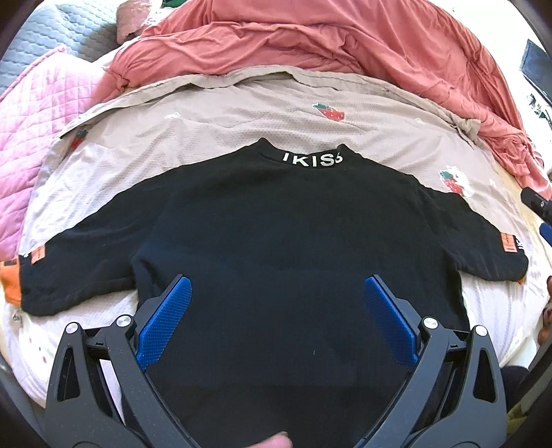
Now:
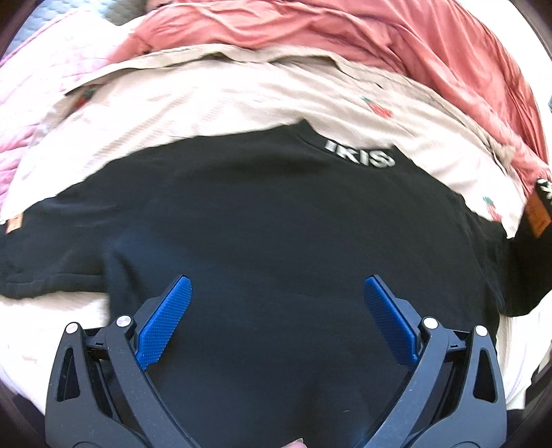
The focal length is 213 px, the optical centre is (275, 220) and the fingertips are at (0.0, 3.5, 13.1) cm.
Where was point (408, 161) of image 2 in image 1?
[356, 155]
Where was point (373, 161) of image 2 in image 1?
[322, 162]
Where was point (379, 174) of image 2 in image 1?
[329, 172]
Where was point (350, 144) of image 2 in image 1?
[304, 151]
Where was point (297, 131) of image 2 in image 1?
[258, 149]
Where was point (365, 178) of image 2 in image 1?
[319, 178]
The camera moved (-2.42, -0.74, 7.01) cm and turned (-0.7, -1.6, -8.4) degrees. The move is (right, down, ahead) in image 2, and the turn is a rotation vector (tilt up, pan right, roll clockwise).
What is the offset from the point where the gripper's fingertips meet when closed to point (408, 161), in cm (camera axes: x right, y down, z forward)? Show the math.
In image 1: (356, 155)
Lens distortion: too large to triangulate
Estimated depth: about 23.6 cm
Right of the camera: about 17.8 cm
Down from the camera: about -7.9 cm
From the fingertips = (right, down, depth) - fingertips = (17.8, -7.9, 23.6) - (0.0, 3.5, 13.1) = (17.8, -11.4, 10.5) cm
If I closed now, would that point be between the fingertips? no
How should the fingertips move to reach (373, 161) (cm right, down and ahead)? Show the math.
In image 1: (322, 162)
Lens distortion: too large to triangulate
Estimated depth: about 22.2 cm
Right of the camera: about 11.4 cm
Down from the camera: about -6.9 cm
From the fingertips = (right, down, depth) - fingertips = (11.4, -6.9, 22.2) - (0.0, 3.5, 13.1) = (11.4, -10.4, 9.1) cm
If I closed now, would that point be between the fingertips? no
